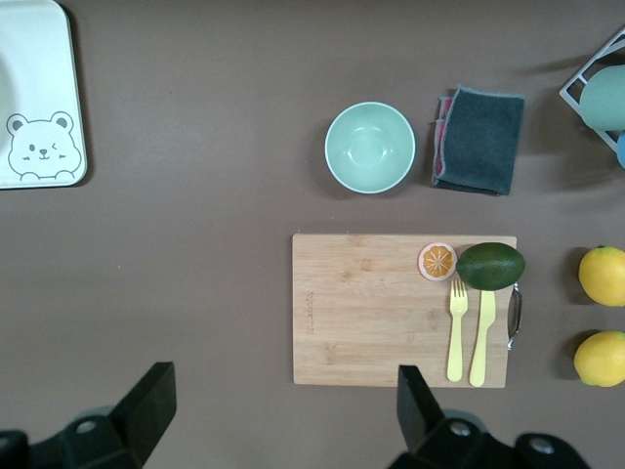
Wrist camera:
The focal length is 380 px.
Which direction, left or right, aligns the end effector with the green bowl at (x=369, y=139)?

Right.

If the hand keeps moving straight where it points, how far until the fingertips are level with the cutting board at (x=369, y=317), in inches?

15.7 in.

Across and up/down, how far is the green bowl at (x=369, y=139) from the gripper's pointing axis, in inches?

Right by 3.6 in / up by 6.0 in.

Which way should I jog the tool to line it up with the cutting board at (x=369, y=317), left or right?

Right.

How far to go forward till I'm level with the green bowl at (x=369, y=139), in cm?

39.3 cm.

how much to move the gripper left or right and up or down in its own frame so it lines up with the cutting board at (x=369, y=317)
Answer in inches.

Right by 3.8 in / down by 4.3 in.

